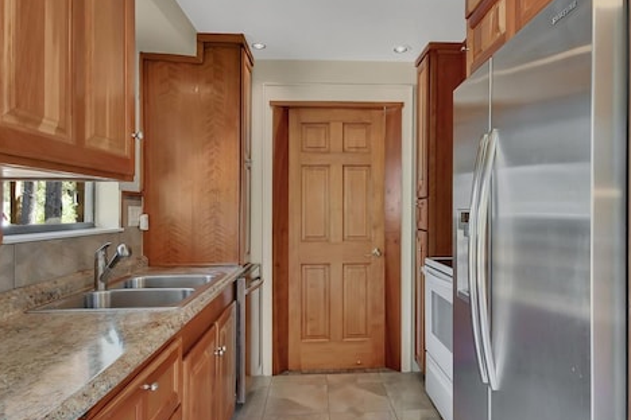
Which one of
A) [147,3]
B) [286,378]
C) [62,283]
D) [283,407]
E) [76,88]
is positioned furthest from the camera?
[286,378]

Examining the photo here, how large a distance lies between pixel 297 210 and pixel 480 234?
7.29 ft

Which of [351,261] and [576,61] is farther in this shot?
[351,261]

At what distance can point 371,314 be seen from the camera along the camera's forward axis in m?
3.33

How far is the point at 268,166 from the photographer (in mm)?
3225

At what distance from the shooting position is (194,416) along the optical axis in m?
1.61

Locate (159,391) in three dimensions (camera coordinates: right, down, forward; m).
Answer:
(-0.45, 0.54, 1.24)

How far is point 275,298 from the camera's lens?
329 cm

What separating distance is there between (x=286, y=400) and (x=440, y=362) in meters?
1.08

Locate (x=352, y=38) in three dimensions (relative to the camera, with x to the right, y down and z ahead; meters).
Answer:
(0.26, -1.14, 2.82)

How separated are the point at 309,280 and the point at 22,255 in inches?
82.0

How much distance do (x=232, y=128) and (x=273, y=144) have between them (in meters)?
0.51

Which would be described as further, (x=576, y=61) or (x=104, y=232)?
(x=104, y=232)

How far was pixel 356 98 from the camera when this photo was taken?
3227 millimetres

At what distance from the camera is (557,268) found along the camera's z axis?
956 mm

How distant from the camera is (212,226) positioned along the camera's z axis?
2771 millimetres

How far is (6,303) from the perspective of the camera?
4.62ft

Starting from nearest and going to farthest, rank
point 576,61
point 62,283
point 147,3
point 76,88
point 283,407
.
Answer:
point 576,61, point 76,88, point 62,283, point 147,3, point 283,407

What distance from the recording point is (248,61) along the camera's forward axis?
9.97ft

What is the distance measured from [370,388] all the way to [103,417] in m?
2.33

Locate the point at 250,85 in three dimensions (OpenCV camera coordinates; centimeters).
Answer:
(-47, -91, 316)

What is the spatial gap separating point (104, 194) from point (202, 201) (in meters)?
0.58

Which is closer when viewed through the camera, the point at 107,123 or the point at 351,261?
the point at 107,123
